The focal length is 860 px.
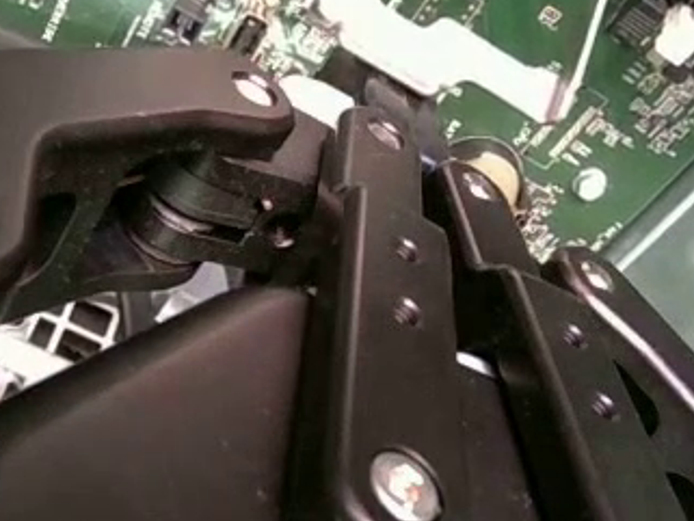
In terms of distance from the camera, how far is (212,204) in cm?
11.6

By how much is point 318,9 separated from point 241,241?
82mm

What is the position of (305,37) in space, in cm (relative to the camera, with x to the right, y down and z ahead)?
(-0.9, -4.9, 18.7)

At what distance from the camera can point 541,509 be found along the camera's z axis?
8.7cm

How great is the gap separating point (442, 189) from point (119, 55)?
5.2 cm

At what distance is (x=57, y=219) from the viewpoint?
0.100 meters

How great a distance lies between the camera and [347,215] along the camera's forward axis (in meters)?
0.105

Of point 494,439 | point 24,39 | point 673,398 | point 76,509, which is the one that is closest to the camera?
point 76,509

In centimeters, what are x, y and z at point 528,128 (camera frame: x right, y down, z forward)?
(4.2, -3.0, 20.0)

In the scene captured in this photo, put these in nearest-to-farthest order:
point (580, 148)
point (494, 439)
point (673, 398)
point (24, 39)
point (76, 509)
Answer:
point (76, 509)
point (494, 439)
point (673, 398)
point (24, 39)
point (580, 148)

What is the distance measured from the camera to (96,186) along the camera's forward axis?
0.329 ft

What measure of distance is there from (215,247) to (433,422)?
4.9 cm

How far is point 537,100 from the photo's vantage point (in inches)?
7.68

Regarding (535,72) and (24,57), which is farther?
(535,72)

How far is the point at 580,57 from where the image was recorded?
0.620 feet

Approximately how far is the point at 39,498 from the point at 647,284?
0.569 feet

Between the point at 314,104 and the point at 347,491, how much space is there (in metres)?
0.093

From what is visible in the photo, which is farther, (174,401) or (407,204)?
(407,204)

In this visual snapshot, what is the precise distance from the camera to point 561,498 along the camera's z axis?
0.278 ft

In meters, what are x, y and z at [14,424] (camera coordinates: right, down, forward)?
(-0.025, 0.013, 0.064)

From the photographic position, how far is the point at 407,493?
0.070 meters
